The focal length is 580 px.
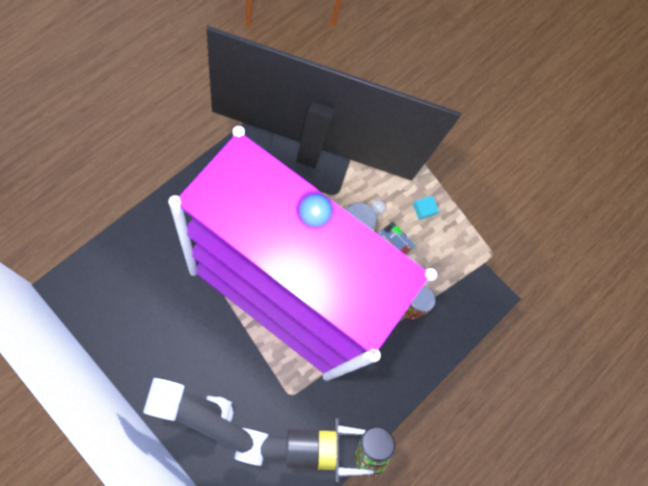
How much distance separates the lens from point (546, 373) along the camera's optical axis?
2.293 m

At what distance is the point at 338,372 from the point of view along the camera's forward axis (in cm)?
120.7

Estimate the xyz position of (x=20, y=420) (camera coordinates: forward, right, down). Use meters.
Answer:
(1.955, -1.052, 0.618)

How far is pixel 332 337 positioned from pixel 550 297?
1563 millimetres

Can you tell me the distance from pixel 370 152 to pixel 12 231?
1.485 metres

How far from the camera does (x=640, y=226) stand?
8.348 feet

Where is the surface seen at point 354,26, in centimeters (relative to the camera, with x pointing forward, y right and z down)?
(263.1, 13.5, -97.3)

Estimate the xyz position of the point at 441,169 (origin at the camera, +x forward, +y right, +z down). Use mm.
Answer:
(2484, 490, -310)

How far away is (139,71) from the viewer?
7.903 feet

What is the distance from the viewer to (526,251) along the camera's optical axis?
2.432 m

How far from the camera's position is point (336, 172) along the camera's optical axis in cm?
155.5

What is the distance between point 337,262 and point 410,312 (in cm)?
50.4

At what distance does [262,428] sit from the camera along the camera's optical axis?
134.8 cm

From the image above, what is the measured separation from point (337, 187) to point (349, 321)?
2.139 ft

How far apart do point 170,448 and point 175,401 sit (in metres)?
0.398

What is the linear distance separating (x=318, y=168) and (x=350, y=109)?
29.0cm

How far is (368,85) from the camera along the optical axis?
1.186 meters

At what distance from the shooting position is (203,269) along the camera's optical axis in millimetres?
1420
